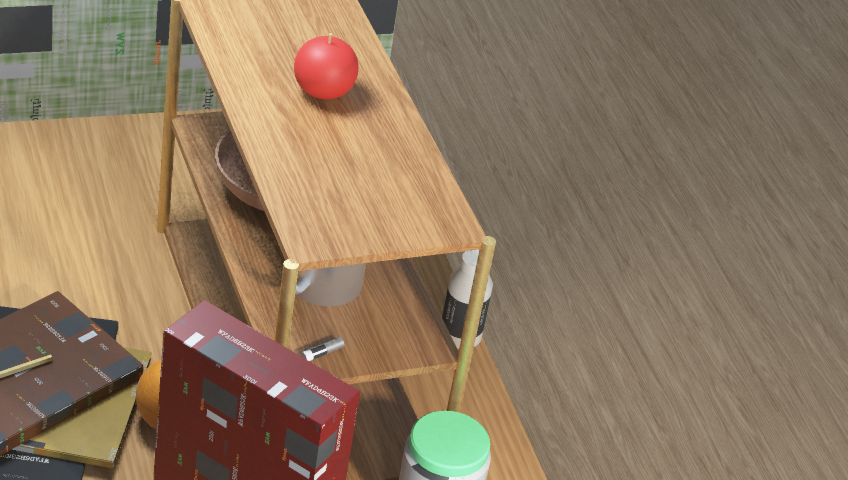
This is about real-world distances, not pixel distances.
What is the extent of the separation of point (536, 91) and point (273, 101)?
1844 millimetres

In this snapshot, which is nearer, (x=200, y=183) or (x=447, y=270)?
(x=200, y=183)

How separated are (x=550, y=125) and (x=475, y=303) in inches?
72.09

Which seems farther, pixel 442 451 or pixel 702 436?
pixel 702 436

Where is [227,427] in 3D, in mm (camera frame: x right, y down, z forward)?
(-171, 164, 1653)

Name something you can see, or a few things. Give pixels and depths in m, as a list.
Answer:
- battery [323,349]: 1.803 m

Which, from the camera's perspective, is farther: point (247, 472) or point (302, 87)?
point (302, 87)

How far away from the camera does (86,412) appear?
190.7cm

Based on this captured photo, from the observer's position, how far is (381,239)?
5.625 feet

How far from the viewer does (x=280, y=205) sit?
68.18 inches

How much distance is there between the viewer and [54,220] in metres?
2.156

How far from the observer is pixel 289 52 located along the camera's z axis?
1922mm

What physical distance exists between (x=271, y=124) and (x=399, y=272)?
8.31 inches

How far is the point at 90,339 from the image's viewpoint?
1962 mm

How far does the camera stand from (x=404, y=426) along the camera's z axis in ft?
6.457

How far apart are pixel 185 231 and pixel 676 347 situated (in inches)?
47.76

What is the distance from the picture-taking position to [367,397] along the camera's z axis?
1.993 meters

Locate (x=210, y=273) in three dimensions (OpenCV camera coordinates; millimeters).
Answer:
(-238, 37, 2109)
